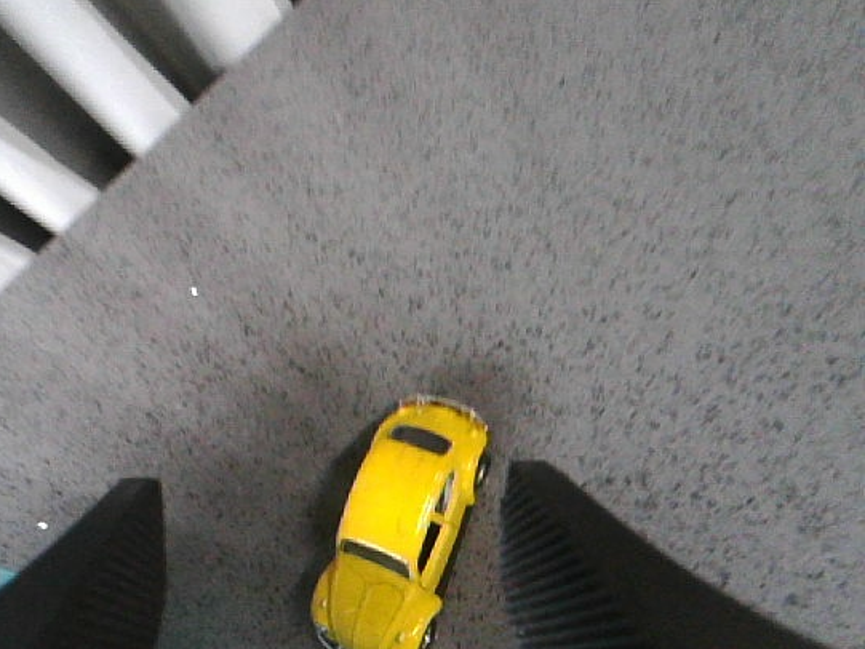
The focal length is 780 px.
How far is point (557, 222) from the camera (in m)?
0.39
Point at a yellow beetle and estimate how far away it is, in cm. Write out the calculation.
Position in the image: (376, 603)
Edge pixels: (344, 515), (452, 551)
Apparent span = √((452 − 344)² + (551 − 515)²) = 114 px
True span ≈ 4.8 cm
Depth = focal length × true span ÷ apparent span = 780 × 4.8 ÷ 114 = 32.8 cm
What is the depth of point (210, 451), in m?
0.41
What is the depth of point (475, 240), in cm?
40.4
